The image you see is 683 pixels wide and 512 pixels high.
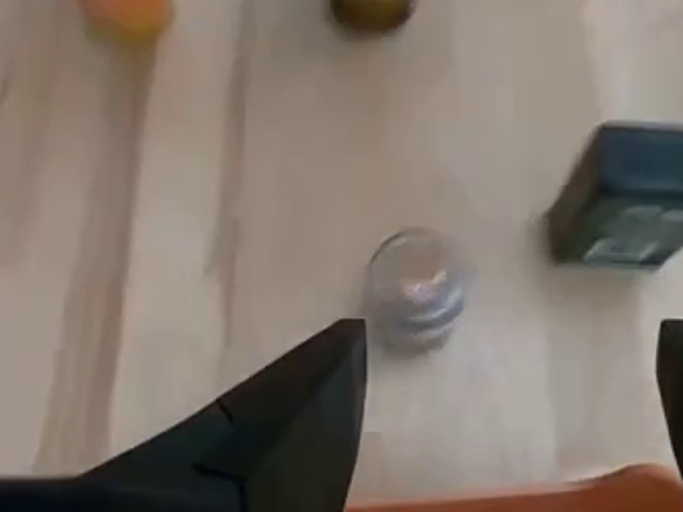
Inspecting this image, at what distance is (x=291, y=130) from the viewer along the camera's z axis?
340 mm

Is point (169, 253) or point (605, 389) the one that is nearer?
point (605, 389)

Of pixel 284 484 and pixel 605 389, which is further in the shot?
pixel 605 389

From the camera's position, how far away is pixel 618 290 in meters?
0.301

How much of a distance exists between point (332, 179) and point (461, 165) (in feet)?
0.213

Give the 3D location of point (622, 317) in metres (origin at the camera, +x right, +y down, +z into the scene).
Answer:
(0.131, 0.029, 0.296)

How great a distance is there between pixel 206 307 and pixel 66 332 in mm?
59

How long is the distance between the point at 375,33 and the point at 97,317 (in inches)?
7.73

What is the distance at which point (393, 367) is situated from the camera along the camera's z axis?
29.5cm

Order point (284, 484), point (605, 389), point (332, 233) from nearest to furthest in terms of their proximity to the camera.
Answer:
point (284, 484), point (605, 389), point (332, 233)

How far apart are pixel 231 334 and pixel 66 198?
0.104 metres

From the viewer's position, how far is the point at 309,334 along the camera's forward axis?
0.302 m

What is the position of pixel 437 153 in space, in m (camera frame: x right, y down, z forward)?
(0.049, -0.052, 0.332)

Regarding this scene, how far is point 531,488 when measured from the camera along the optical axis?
0.228 metres

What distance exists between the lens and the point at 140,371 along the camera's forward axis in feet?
0.987

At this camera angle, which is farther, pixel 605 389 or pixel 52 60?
pixel 52 60

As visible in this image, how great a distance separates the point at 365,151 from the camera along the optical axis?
1.095 feet

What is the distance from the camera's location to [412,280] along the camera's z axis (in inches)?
10.43

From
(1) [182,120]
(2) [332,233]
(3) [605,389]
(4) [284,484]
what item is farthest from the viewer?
(1) [182,120]

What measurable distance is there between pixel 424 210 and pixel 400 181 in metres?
0.020

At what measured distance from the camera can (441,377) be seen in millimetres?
292

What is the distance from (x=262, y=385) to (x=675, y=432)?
6.0cm

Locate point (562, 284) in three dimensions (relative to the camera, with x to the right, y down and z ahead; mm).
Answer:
(104, 14, 303)
